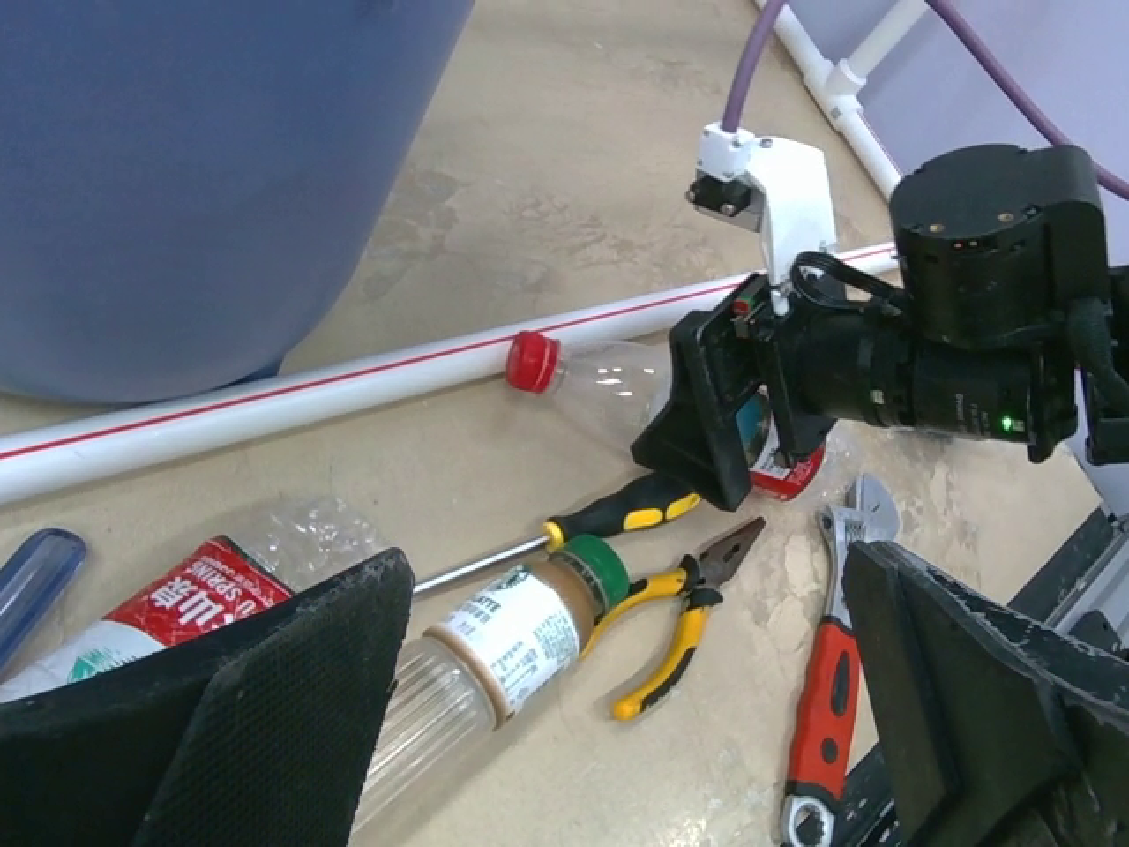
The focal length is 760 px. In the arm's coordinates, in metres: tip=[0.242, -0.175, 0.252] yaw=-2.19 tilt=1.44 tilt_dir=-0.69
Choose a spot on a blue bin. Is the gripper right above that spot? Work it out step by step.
Blue bin: at (168, 136)
Where the gripper would land: (381, 752)
Gap right in the image ≈ -0.115 m
Gap up in the image ≈ 0.101 m
Image right, in the arm's axes = (cos(yaw), sin(yaw)) = (cos(-2.19), sin(-2.19)) = (-0.580, -0.814)
Image up, in the arm's axes = (-sin(yaw), cos(yaw)) = (0.814, -0.580)
Move = gap right * image right + gap up * image up = -0.115 * (-0.580, -0.814) + 0.101 * (0.814, -0.580) = (0.149, 0.035) m
Target = tip + move = (0.242, -0.175) + (0.149, 0.035) = (0.391, -0.140) m
Distance to move = sqrt(0.149^2 + 0.035^2) = 0.153 m
Lined up (within 0.02 m)? 0.153 >= 0.02, so no
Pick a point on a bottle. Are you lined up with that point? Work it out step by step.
Bottle: at (485, 657)
Where the gripper would land: (381, 752)
Gap right in the image ≈ 0.025 m
Gap up in the image ≈ 0.031 m
Image right, in the arm's axes = (cos(yaw), sin(yaw)) = (cos(-2.19), sin(-2.19)) = (-0.580, -0.814)
Image up, in the arm's axes = (-sin(yaw), cos(yaw)) = (0.814, -0.580)
Move = gap right * image right + gap up * image up = 0.025 * (-0.580, -0.814) + 0.031 * (0.814, -0.580) = (0.011, -0.038) m
Target = tip + move = (0.242, -0.175) + (0.011, -0.038) = (0.253, -0.213) m
Distance to move = sqrt(0.011^2 + (-0.038)^2) = 0.040 m
Lined up (within 0.02 m)? 0.040 >= 0.02, so no
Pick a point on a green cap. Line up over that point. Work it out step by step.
Green cap: at (590, 547)
Where the gripper would land: (381, 752)
Gap right in the image ≈ 0.070 m
Gap up in the image ≈ 0.094 m
Image right, in the arm's axes = (cos(yaw), sin(yaw)) = (cos(-2.19), sin(-2.19)) = (-0.580, -0.814)
Image up, in the arm's axes = (-sin(yaw), cos(yaw)) = (0.814, -0.580)
Move = gap right * image right + gap up * image up = 0.070 * (-0.580, -0.814) + 0.094 * (0.814, -0.580) = (0.036, -0.112) m
Target = tip + move = (0.242, -0.175) + (0.036, -0.112) = (0.278, -0.287) m
Distance to move = sqrt(0.036^2 + (-0.112)^2) = 0.118 m
Lined up before the move (within 0.02 m)? 0.118 >= 0.02, so no
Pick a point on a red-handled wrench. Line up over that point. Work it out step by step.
Red-handled wrench: at (859, 521)
Where the gripper would land: (381, 752)
Gap right in the image ≈ 0.278 m
Gap up in the image ≈ 0.171 m
Image right, in the arm's axes = (cos(yaw), sin(yaw)) = (cos(-2.19), sin(-2.19)) = (-0.580, -0.814)
Image up, in the arm's axes = (-sin(yaw), cos(yaw)) = (0.814, -0.580)
Move = gap right * image right + gap up * image up = 0.278 * (-0.580, -0.814) + 0.171 * (0.814, -0.580) = (-0.022, -0.325) m
Target = tip + move = (0.242, -0.175) + (-0.022, -0.325) = (0.220, -0.500) m
Distance to move = sqrt((-0.022)^2 + (-0.325)^2) = 0.326 m
Lined up before the move (within 0.02 m)? 0.326 >= 0.02, so no
